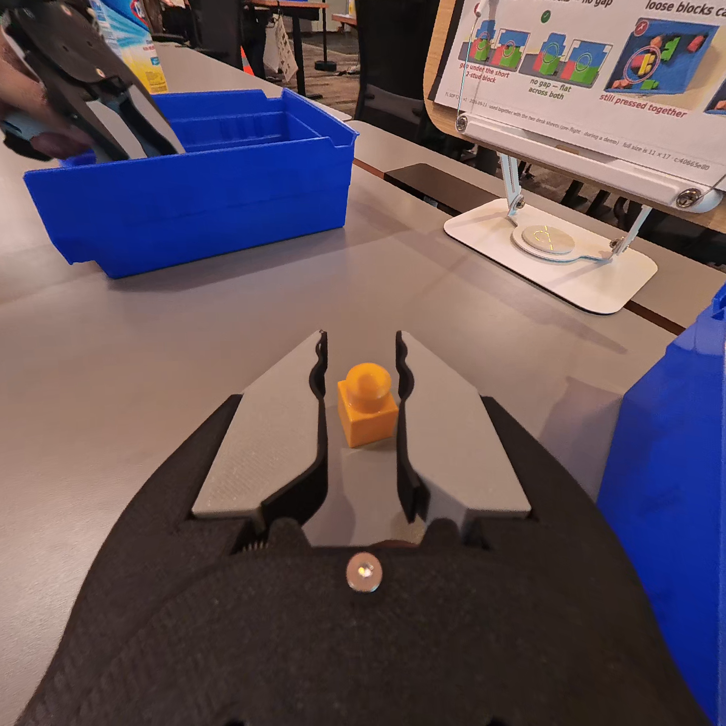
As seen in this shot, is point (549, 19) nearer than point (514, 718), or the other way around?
point (514, 718)

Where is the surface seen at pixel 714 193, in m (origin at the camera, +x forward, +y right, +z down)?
(0.202, 0.233, -0.112)

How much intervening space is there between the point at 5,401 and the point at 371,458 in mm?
265

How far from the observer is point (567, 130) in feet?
0.80

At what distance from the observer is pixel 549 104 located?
0.25m

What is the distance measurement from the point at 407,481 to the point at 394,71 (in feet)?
5.74

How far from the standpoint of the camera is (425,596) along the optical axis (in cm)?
4.7

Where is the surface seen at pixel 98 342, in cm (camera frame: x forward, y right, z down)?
(25.6, -22.2, -1.7)

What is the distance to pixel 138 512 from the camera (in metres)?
0.06

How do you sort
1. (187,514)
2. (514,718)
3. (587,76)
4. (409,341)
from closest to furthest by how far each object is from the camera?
1. (514,718)
2. (187,514)
3. (409,341)
4. (587,76)

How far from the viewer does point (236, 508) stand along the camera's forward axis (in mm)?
63

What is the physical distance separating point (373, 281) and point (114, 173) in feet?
0.77

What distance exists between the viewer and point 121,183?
24.9 cm

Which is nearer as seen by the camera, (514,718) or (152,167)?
(514,718)

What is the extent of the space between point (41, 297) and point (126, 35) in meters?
0.68

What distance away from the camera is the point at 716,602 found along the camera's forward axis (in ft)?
0.28

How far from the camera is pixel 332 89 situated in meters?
4.17
